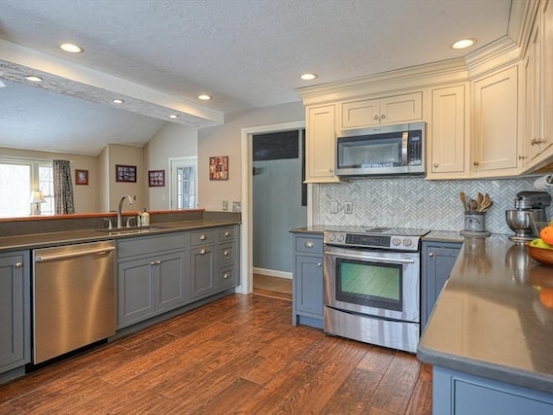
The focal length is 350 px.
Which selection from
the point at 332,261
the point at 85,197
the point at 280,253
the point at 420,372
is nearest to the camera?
the point at 420,372

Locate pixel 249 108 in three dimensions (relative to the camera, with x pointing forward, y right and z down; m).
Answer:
(4.17, -0.33, -1.18)

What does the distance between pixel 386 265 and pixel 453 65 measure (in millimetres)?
1652

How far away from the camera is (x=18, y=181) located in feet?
21.7

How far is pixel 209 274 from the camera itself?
3.85 metres

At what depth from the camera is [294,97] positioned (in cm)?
375

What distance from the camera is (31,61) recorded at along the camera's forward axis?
2463mm

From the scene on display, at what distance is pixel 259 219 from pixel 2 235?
3.32 meters

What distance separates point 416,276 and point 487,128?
4.00 feet

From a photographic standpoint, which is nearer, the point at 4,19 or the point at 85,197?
the point at 4,19

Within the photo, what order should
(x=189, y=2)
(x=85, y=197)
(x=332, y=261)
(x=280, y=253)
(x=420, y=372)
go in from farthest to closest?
(x=85, y=197) > (x=280, y=253) > (x=332, y=261) > (x=420, y=372) > (x=189, y=2)

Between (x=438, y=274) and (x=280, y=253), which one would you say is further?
(x=280, y=253)

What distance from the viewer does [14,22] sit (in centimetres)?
209

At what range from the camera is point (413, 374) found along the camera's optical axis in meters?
2.38

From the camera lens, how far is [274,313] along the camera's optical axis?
3.62 m

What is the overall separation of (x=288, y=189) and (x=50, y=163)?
5139 mm

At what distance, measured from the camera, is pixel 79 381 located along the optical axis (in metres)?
2.24

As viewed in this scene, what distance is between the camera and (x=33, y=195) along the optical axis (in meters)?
6.62

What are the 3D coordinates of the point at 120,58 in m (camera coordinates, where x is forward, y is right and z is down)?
(2.66, -1.19, -1.14)

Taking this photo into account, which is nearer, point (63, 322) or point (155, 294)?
point (63, 322)

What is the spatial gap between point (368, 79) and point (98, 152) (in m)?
6.37

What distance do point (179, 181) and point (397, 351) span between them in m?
5.72

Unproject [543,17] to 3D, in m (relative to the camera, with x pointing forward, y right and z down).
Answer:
(1.48, 1.12, -0.79)
